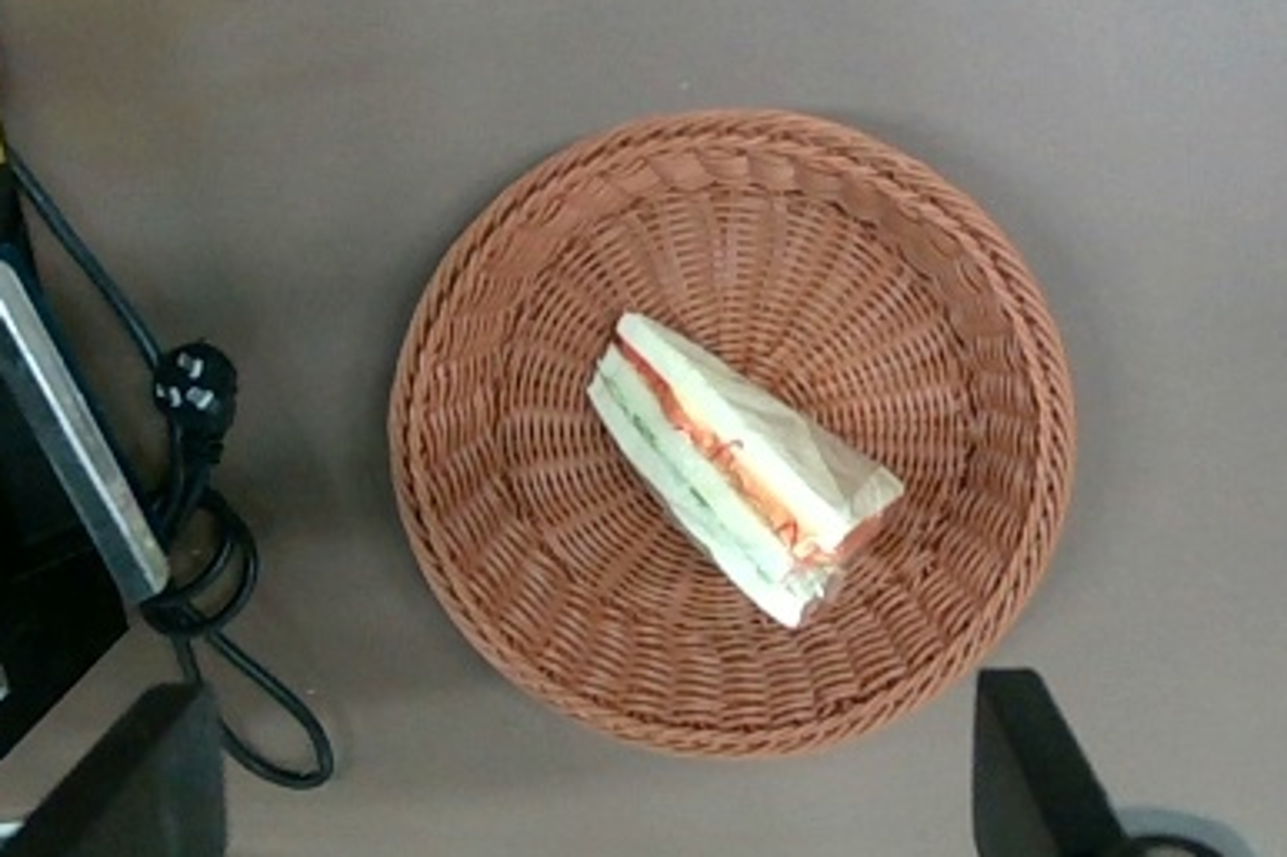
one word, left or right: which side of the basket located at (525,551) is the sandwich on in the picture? Right.
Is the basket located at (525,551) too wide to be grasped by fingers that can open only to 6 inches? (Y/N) Y.
